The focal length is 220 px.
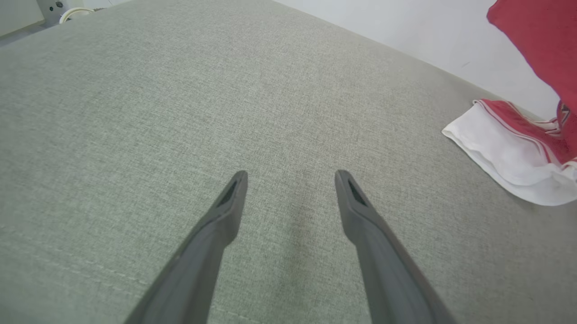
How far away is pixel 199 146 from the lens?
146 mm

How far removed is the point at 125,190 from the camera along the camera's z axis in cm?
12.4

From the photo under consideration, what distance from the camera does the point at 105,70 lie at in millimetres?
166

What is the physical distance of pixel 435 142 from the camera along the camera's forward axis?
0.644 ft

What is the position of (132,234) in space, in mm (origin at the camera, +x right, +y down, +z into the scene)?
(-82, 42, 115)

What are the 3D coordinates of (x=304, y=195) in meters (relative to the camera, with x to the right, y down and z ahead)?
(0.012, 0.026, 0.144)

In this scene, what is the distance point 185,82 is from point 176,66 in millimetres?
23

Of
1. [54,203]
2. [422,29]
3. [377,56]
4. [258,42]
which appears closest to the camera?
[54,203]

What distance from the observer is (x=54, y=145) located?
12.7cm

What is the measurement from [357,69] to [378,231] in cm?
21.8

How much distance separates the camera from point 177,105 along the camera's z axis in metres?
0.159

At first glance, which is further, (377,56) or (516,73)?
(516,73)

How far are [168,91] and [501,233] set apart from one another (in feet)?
0.900

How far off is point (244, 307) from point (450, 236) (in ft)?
0.462

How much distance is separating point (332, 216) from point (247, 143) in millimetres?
75

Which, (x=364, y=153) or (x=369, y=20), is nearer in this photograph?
(x=364, y=153)

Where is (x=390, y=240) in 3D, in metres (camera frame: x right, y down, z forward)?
(0.031, 0.025, 0.065)

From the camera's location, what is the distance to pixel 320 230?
0.445 feet

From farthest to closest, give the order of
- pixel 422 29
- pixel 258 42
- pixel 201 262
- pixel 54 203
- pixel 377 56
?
pixel 422 29, pixel 377 56, pixel 258 42, pixel 54 203, pixel 201 262

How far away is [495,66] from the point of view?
0.510 meters

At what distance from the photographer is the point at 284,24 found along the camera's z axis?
28.4cm

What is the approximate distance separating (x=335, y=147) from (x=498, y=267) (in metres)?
0.141

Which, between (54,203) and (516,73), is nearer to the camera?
(54,203)
